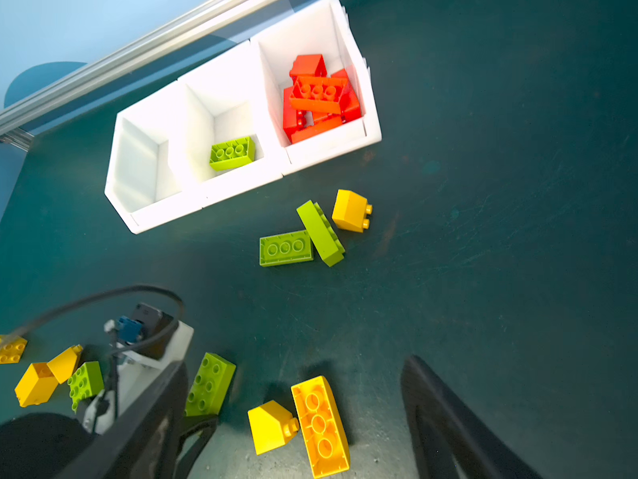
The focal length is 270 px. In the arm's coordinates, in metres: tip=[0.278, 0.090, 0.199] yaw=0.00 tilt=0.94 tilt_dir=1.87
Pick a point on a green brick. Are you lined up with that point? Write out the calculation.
Green brick: at (328, 246)
Spot straight below the gripper: (362, 368)
Error right in the image ≈ -0.019 m
Error up in the image ≈ 0.107 m
Image right, in the arm's axes = (cos(yaw), sin(yaw)) = (cos(0.00), sin(0.00)) = (1.000, 0.000)
Image up, in the arm's axes = (-sin(yaw), cos(yaw)) = (0.000, 1.000)
Move = error right × image right + error up × image up = -0.019 × (1.000, 0.000) + 0.107 × (0.000, 1.000) = (-0.019, 0.107) m
Goal = tip + move = (0.278, 0.090) + (-0.019, 0.107) = (0.259, 0.197) m
Distance to move = √((-0.019)² + 0.107²) = 0.109 m
Lined up (within 0.02 m)? 0.109 ≥ 0.02, so no
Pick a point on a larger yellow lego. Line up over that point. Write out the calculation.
Larger yellow lego: at (323, 433)
Spot straight below the gripper: (362, 368)
Error right in the image ≈ -0.036 m
Error up in the image ≈ -0.048 m
Image right, in the arm's axes = (cos(yaw), sin(yaw)) = (cos(0.00), sin(0.00)) = (1.000, 0.000)
Image up, in the arm's axes = (-sin(yaw), cos(yaw)) = (0.000, 1.000)
Move = error right × image right + error up × image up = -0.036 × (1.000, 0.000) + (-0.048) × (0.000, 1.000) = (-0.036, -0.048) m
Goal = tip + move = (0.278, 0.090) + (-0.036, -0.048) = (0.242, 0.042) m
Distance to move = √((-0.036)² + (-0.048)²) = 0.060 m
Lined up already (within 0.02 m)? 0.060 ≥ 0.02, so no
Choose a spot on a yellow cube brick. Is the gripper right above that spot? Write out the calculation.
Yellow cube brick: at (352, 208)
Spot straight below the gripper: (362, 368)
Error right in the image ≈ 0.009 m, after correcting for the viewing angle (in raw pixels, the point is left of the landing spot)
Error up in the image ≈ 0.146 m
Image right, in the arm's axes = (cos(yaw), sin(yaw)) = (cos(0.00), sin(0.00)) = (1.000, 0.000)
Image up, in the arm's axes = (-sin(yaw), cos(yaw)) = (0.000, 1.000)
Move = error right × image right + error up × image up = 0.009 × (1.000, 0.000) + 0.146 × (0.000, 1.000) = (0.009, 0.146) m
Goal = tip + move = (0.278, 0.090) + (0.009, 0.146) = (0.287, 0.236) m
Distance to move = √(0.009² + 0.146²) = 0.146 m
Lined up (within 0.02 m)? 0.146 ≥ 0.02, so no
